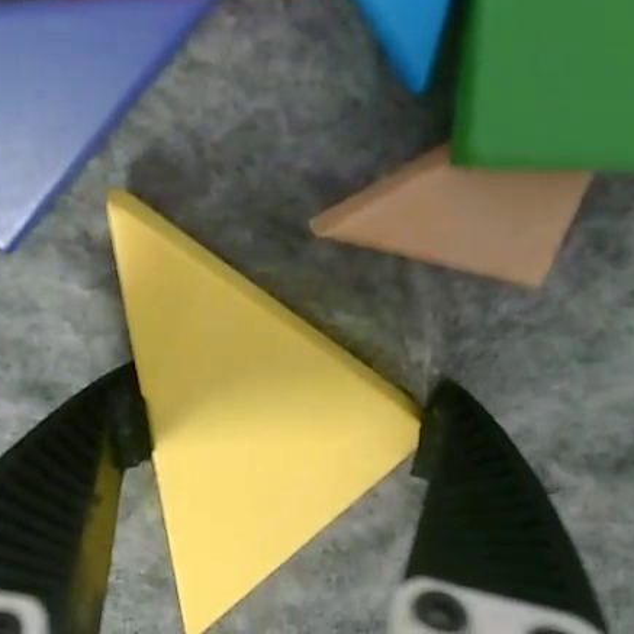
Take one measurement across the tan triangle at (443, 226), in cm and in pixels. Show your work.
True size ≈ 1.5 cm
Edge pixels: (435, 264), (458, 167)
Size in pixels = √((458 − 435)² + (264 − 167)²) = 100 px
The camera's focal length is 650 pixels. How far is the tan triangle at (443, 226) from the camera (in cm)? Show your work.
Distance = focal length × true size ÷ size in pixels = 650 × 1.5 ÷ 100 = 9.8 cm
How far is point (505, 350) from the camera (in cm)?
11.4
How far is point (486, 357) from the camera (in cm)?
11.5
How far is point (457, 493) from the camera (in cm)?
9.2
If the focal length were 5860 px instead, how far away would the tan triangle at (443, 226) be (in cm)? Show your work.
Distance = focal length × true size ÷ size in pixels = 5860 × 1.5 ÷ 100 = 87.9 cm
